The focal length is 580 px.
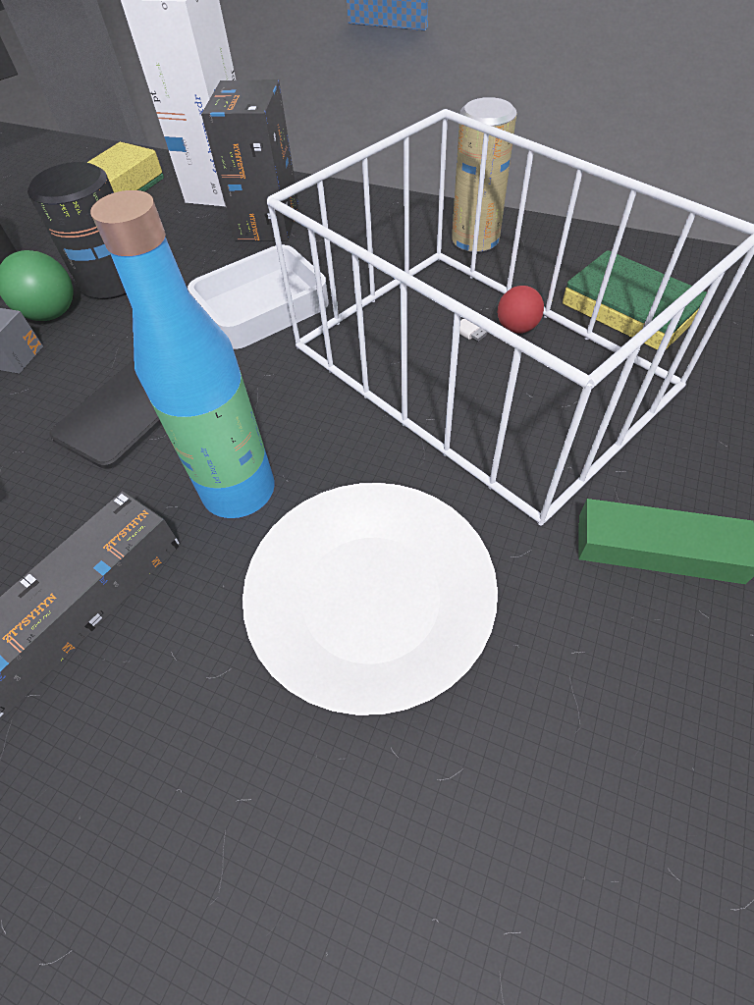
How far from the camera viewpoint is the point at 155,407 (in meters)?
0.365

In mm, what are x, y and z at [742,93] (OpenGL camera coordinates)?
(1376, 1539, -2179)

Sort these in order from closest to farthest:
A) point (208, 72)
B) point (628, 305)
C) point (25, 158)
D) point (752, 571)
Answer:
point (752, 571) → point (628, 305) → point (208, 72) → point (25, 158)

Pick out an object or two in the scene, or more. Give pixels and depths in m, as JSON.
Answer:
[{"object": "block", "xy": [667, 541], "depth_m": 0.398}, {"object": "sponge", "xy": [628, 296], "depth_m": 0.546}]

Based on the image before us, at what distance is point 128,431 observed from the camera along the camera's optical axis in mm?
500

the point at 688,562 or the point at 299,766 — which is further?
the point at 688,562

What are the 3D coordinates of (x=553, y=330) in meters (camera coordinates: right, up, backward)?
(0.171, 0.167, -0.562)

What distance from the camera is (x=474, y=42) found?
2590mm

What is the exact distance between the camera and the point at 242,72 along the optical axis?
2.518m

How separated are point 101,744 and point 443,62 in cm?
297.3

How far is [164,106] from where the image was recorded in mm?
639

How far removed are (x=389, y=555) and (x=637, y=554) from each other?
0.172 meters

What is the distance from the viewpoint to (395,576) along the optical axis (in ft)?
1.357

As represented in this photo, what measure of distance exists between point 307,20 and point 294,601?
3477 mm

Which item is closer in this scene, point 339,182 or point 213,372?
point 213,372

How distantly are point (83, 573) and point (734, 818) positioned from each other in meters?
0.421

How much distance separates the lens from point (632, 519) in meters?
0.409

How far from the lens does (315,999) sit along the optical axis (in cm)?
28.7
